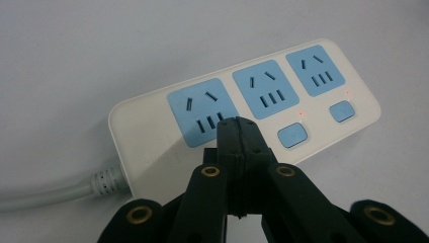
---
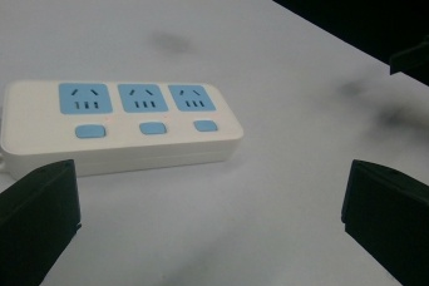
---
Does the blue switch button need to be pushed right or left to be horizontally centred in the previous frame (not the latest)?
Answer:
Left.
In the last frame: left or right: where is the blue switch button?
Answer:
Left.
